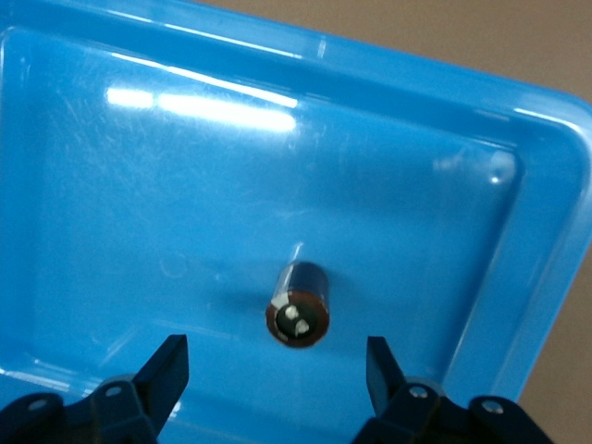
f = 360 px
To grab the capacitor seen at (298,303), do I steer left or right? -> right
